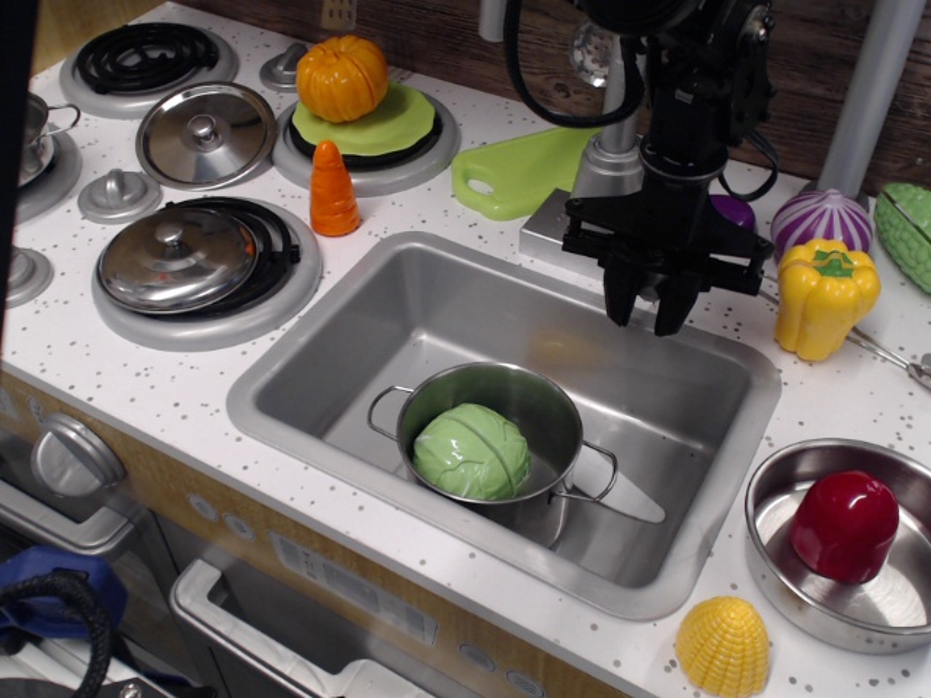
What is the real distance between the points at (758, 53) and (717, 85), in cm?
2.7
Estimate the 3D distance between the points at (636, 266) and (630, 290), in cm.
1.5
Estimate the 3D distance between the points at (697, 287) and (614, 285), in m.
0.043
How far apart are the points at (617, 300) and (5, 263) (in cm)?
35.8
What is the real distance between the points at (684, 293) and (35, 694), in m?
0.328
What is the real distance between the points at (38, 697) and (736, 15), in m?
0.325
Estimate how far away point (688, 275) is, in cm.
43.7
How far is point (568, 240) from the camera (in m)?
0.461
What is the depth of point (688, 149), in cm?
38.7
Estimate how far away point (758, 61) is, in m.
0.358
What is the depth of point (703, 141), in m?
0.380
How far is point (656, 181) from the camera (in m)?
0.407
